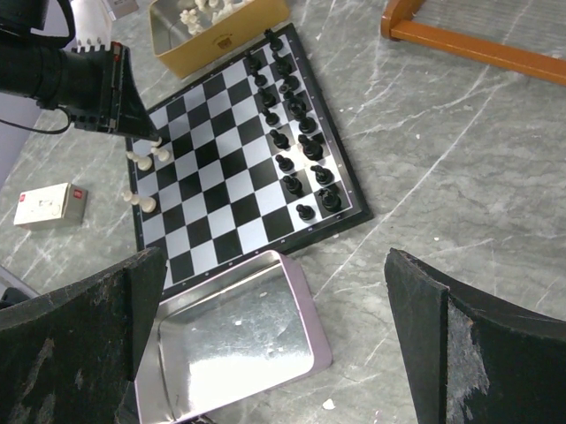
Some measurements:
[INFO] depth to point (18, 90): 14.3in
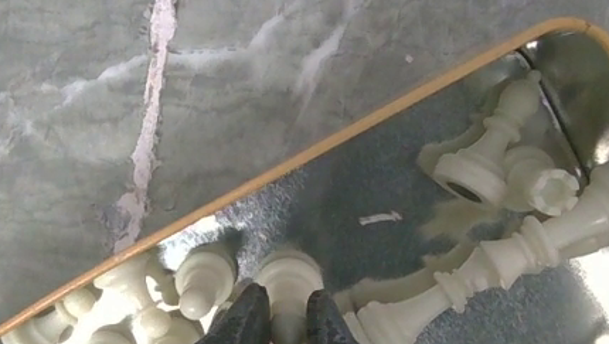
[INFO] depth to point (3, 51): 6.6in
